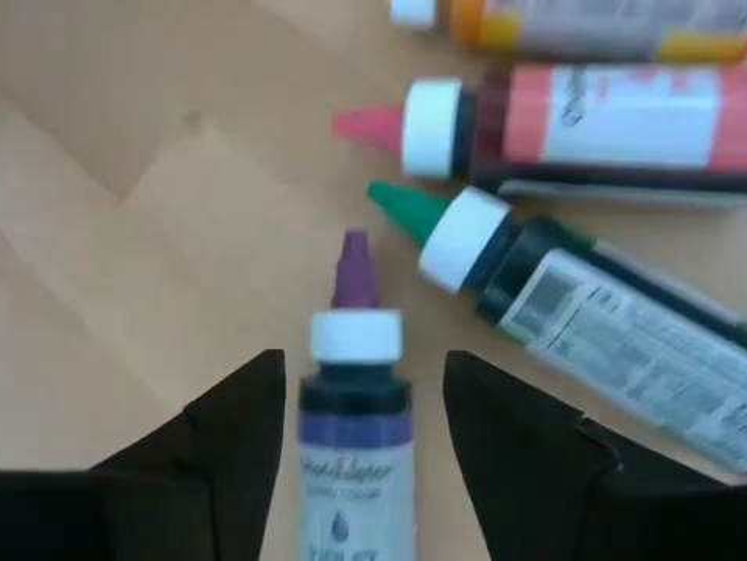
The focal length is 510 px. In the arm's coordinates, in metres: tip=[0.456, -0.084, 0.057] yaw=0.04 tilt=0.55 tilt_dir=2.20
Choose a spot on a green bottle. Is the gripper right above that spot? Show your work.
Green bottle: pixel (609, 334)
Spot straight below the gripper: (388, 366)
Offset right in the image: about 0.054 m
Offset up in the image: about 0.008 m
Image right, in the arm's axes = (cos(yaw), sin(yaw)) = (cos(0.04), sin(0.04)) = (0.999, 0.040)
Image up, in the arm's axes = (-sin(yaw), cos(yaw)) = (-0.040, 0.999)
Move = offset right * image right + offset up * image up = 0.054 * (0.999, 0.040) + 0.008 * (-0.040, 0.999) = (0.054, 0.010) m
Target = tip + move = (0.456, -0.084) + (0.054, 0.010) = (0.510, -0.074) m
Length of the move = sqrt(0.054^2 + 0.010^2) = 0.055 m
Lined up (within 0.02 m)? 0.055 >= 0.02, so no
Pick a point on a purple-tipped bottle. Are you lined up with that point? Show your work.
Purple-tipped bottle: pixel (355, 409)
Spot straight below the gripper: (388, 366)
Offset right in the image: about -0.007 m
Offset up in the image: about -0.011 m
Image right, in the arm's axes = (cos(yaw), sin(yaw)) = (cos(0.04), sin(0.04)) = (0.999, 0.040)
Image up, in the arm's axes = (-sin(yaw), cos(yaw)) = (-0.040, 0.999)
Move = offset right * image right + offset up * image up = -0.007 * (0.999, 0.040) + (-0.011) * (-0.040, 0.999) = (-0.007, -0.011) m
Target = tip + move = (0.456, -0.084) + (-0.007, -0.011) = (0.449, -0.095) m
Length of the move = sqrt((-0.007)^2 + (-0.011)^2) = 0.013 m
Lined up (within 0.02 m)? 0.013 < 0.02, so yes
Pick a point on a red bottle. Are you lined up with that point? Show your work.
Red bottle: pixel (624, 131)
Spot straight below the gripper: (388, 366)
Offset right in the image: about 0.060 m
Offset up in the image: about 0.059 m
Image right, in the arm's axes = (cos(yaw), sin(yaw)) = (cos(0.04), sin(0.04)) = (0.999, 0.040)
Image up, in the arm's axes = (-sin(yaw), cos(yaw)) = (-0.040, 0.999)
Move = offset right * image right + offset up * image up = 0.060 * (0.999, 0.040) + 0.059 * (-0.040, 0.999) = (0.058, 0.061) m
Target = tip + move = (0.456, -0.084) + (0.058, 0.061) = (0.514, -0.023) m
Length of the move = sqrt(0.058^2 + 0.061^2) = 0.084 m
Lined up (within 0.02 m)? 0.084 >= 0.02, so no
